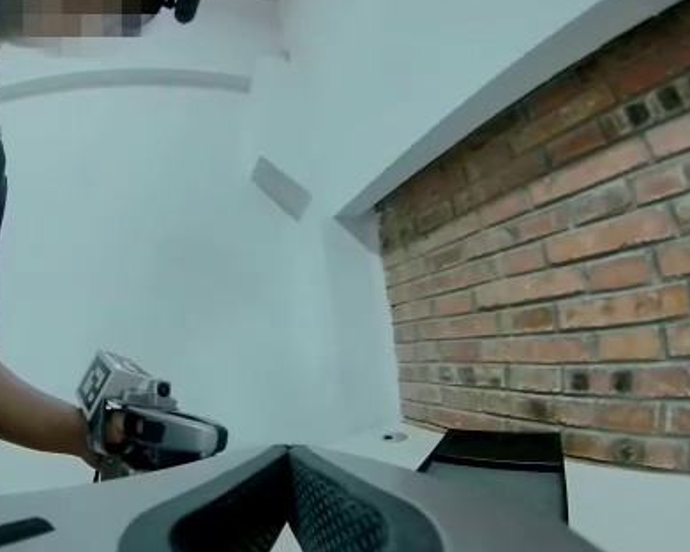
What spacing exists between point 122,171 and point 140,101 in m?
0.355

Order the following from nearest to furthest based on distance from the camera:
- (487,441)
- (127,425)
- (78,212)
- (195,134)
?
(127,425) < (487,441) < (78,212) < (195,134)

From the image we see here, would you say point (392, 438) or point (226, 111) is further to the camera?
point (226, 111)

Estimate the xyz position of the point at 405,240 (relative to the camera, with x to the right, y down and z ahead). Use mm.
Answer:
(179, -106, 810)

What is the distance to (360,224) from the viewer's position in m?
0.904

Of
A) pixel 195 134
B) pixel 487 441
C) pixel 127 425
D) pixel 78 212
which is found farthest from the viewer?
pixel 195 134

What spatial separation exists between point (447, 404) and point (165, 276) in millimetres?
876

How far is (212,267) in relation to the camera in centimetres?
76.6

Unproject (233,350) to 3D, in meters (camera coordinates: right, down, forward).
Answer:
(-0.330, 0.218, 0.726)

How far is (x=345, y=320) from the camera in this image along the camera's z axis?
786 mm

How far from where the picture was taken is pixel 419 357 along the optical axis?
29.20 inches

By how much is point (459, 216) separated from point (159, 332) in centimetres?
85.5

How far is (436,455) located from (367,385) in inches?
15.72

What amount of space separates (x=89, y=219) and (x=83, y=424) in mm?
729

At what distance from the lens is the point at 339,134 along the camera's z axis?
2.641ft

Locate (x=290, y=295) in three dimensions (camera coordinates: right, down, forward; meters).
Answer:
(-0.180, 0.062, 0.866)

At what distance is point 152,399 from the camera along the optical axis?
224mm

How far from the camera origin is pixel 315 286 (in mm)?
830

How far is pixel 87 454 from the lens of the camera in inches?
6.72

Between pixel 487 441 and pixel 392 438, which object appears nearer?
pixel 487 441

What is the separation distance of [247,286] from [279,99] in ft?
2.659

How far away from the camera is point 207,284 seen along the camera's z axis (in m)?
0.742

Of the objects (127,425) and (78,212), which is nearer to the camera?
(127,425)
